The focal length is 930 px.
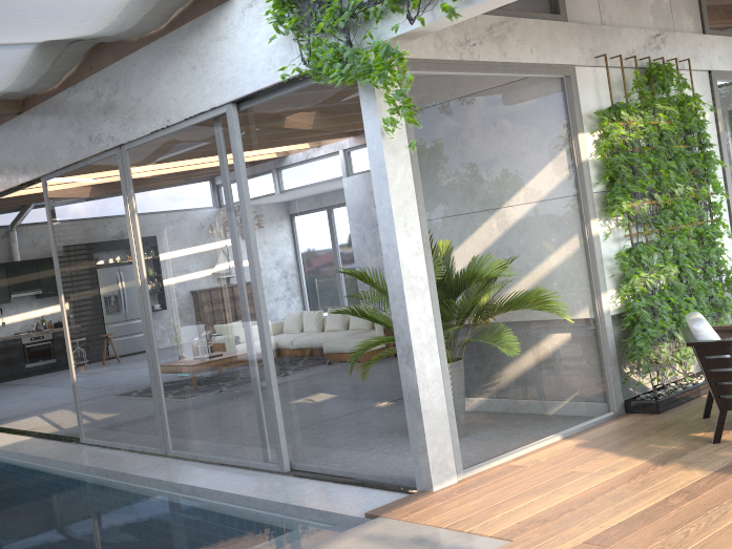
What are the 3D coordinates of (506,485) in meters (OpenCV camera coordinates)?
(0.84, 1.25, 5.52)

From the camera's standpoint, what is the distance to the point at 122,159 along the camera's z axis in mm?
8260

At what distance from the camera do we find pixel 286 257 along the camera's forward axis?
263 inches

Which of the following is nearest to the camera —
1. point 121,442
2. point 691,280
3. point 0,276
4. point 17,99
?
point 691,280

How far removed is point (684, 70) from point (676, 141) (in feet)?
3.16

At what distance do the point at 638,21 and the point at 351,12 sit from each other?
3.19 meters

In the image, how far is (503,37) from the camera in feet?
20.8

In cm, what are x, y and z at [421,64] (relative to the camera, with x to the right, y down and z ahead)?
(35, -133, 586)

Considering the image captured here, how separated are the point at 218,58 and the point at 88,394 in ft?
13.6

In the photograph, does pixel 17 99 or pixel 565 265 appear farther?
pixel 17 99

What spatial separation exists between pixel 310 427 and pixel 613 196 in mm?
2811

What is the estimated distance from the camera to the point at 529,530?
4641mm

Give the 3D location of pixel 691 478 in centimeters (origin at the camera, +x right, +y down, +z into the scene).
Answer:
(179, 112, 505)

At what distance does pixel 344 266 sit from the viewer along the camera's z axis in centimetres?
618

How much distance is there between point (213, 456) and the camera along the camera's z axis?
25.2ft

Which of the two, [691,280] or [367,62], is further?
[691,280]

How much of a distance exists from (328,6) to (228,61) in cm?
134

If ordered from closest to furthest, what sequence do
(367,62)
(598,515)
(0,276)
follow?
1. (598,515)
2. (367,62)
3. (0,276)

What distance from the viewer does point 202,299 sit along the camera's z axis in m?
7.50

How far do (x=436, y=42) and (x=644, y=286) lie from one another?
253cm

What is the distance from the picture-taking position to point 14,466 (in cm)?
937

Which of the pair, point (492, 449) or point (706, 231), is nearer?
point (492, 449)

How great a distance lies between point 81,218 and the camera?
9054 millimetres
